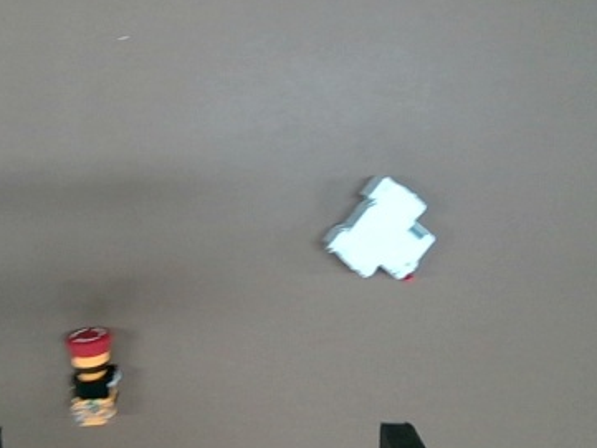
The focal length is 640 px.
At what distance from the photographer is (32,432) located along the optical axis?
55.2 cm

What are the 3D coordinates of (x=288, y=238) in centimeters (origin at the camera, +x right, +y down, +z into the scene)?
(-1.0, 1.3, 56.3)

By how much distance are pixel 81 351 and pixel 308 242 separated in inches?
8.39

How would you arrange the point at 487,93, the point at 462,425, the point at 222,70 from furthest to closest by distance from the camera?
the point at 462,425 > the point at 487,93 > the point at 222,70

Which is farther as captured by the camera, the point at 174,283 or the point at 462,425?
the point at 462,425

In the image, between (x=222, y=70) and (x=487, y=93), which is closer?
(x=222, y=70)

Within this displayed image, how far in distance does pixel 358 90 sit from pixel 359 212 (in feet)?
0.346

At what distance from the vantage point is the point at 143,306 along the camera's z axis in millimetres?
552

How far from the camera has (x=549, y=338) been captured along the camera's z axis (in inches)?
23.92

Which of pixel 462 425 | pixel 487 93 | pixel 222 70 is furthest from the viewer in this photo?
pixel 462 425

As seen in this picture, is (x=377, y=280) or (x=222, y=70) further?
(x=377, y=280)

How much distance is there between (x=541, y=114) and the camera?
579 mm

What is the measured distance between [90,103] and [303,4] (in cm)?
19.9

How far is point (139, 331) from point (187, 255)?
80mm

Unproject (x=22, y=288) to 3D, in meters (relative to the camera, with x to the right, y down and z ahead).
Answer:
(-0.240, 0.056, 0.535)

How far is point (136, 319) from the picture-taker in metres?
0.553

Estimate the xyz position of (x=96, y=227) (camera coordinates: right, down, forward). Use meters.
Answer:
(-0.174, 0.003, 0.538)

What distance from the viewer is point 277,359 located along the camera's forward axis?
575 mm

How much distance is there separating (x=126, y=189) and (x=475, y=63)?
320 millimetres

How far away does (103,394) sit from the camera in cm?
53.0

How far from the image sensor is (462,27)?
0.560 metres

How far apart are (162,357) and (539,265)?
347mm

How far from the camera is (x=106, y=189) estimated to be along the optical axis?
535mm
